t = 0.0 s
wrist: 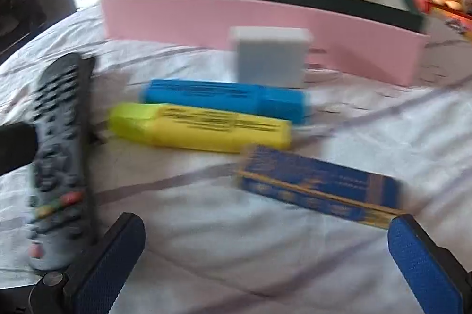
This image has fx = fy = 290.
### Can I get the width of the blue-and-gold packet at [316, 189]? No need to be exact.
0.02 m

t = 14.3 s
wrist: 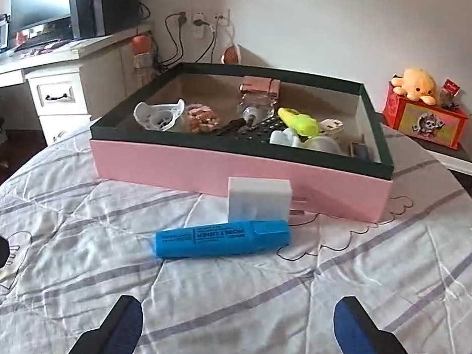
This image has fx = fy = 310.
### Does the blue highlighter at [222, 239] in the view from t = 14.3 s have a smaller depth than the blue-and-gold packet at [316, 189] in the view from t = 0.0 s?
No

